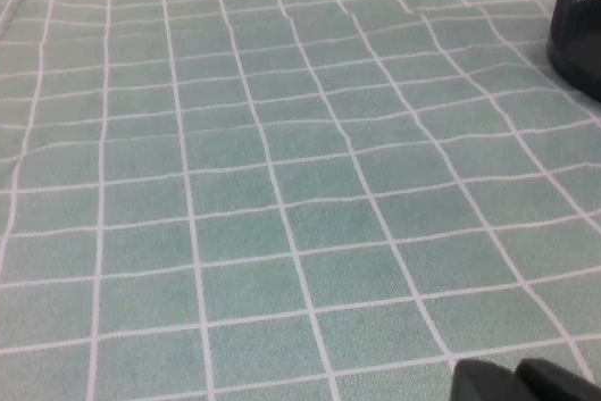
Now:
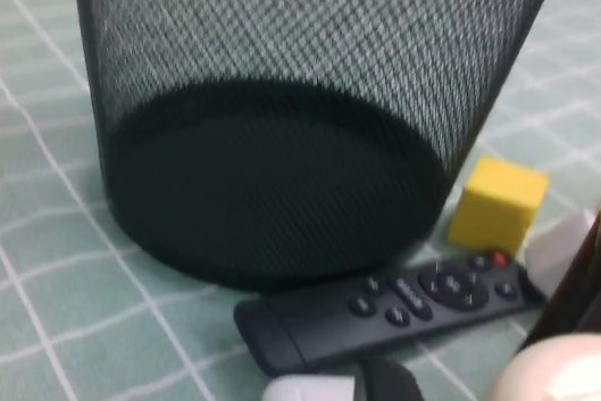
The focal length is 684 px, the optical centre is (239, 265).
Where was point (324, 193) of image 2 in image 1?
out of view
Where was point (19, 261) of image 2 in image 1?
[490, 87]
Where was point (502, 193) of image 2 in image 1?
out of view
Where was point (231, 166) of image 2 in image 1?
out of view
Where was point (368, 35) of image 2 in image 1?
out of view
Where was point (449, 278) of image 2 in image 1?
out of view
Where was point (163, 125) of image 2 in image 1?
out of view
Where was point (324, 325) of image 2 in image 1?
out of view
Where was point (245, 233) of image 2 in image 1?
out of view
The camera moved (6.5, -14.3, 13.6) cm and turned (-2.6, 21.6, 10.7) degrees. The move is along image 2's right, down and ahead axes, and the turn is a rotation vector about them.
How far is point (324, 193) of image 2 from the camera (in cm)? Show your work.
Same point in image 1: out of view, so can't triangulate
Estimated depth ~ 26.8 cm
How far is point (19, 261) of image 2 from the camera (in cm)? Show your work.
Same point in image 1: (490, 87)
Lens distortion: small
Without the rotation = (490, 87) rotated by (2.6, -21.6, -10.7) degrees = (186, 45)
Shift in y = 45 - 261 = -216 px
Pixels from centre = 45 - 265 = -220 px
Depth = (focal length * move down - pixels from centre * move ahead) / shift = (684 * (-14.3) - (-220) * 13.6) / (-216) = (-9781.2 - (-2992)) / (-216) = -6789.2 / (-216) = 31.4 cm
